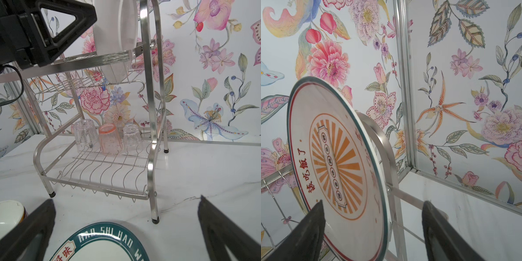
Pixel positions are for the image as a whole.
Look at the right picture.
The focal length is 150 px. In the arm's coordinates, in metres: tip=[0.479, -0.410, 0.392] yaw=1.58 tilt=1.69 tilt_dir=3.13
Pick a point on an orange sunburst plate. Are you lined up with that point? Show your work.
Orange sunburst plate: at (339, 162)
Where the gripper would land if lowered vertically: (381, 256)
Offset right in the picture ≈ -0.039 m
Offset up in the picture ≈ 0.076 m
Picture right, in the arm's axes = (cos(yaw), sin(yaw)) = (cos(1.58), sin(1.58)) = (-0.009, 1.000)
Picture up, in the arm's axes = (-sin(yaw), cos(yaw)) = (-1.000, -0.009)
Move = offset right · picture right + offset up · picture up = -0.039 · (-0.009, 1.000) + 0.076 · (-1.000, -0.009) = (-0.076, -0.040) m
New position = tip + move = (0.479, -0.410) + (-0.076, -0.040) = (0.403, -0.450) m
Length of the move = √((-0.076)² + (-0.040)²) = 0.086 m
Lined up (within 0.02 m)? 0.086 ≥ 0.02, so no
